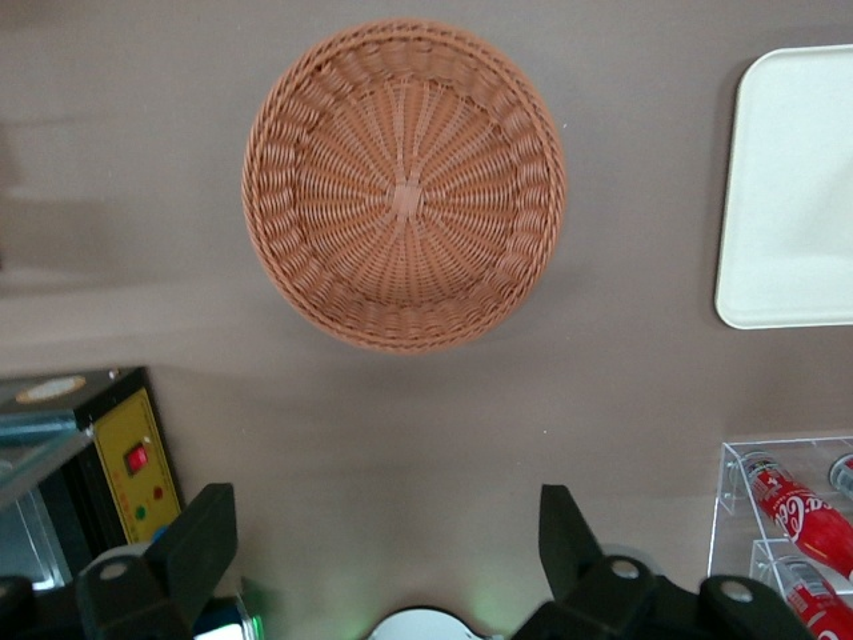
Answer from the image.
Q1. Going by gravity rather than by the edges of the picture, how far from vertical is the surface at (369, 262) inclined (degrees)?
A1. Approx. 87 degrees

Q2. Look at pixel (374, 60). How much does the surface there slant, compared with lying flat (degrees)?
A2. Approx. 56 degrees

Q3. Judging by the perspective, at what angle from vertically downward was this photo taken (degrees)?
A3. Approx. 16 degrees

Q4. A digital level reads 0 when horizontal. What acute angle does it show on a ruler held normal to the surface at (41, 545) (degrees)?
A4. Approx. 84 degrees

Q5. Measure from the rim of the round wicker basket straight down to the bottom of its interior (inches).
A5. Approx. 2 inches

